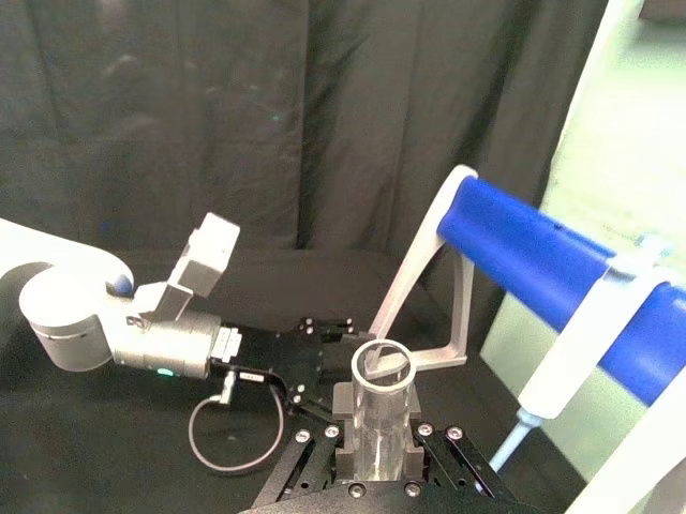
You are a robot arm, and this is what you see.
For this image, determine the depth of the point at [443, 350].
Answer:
0.595 m
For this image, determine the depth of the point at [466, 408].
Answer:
0.521 m
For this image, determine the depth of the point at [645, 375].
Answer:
0.261 m
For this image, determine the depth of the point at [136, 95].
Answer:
0.638 m
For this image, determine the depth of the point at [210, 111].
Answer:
0.671 m
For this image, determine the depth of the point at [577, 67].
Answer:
0.753 m
